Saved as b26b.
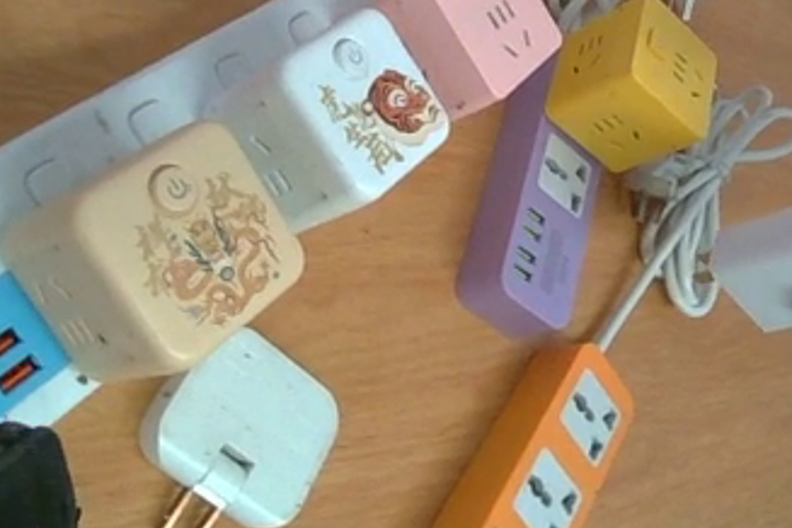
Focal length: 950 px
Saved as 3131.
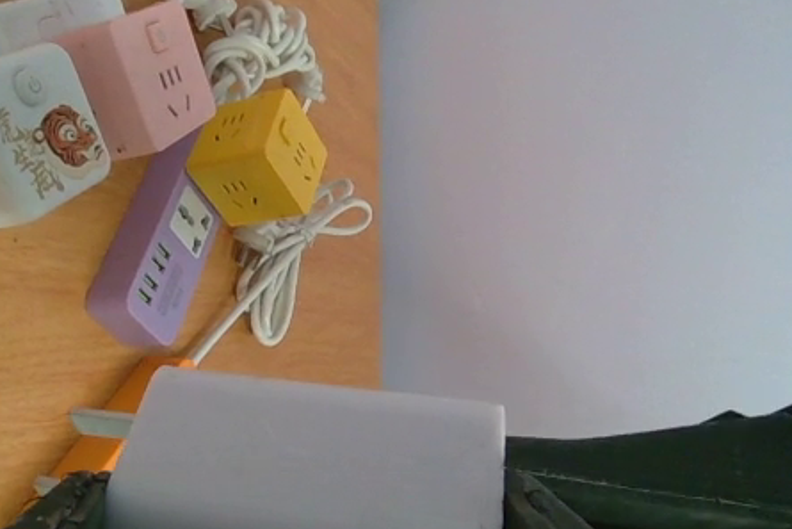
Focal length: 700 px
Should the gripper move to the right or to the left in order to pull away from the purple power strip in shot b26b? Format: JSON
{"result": "left"}

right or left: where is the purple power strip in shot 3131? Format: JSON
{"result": "left"}

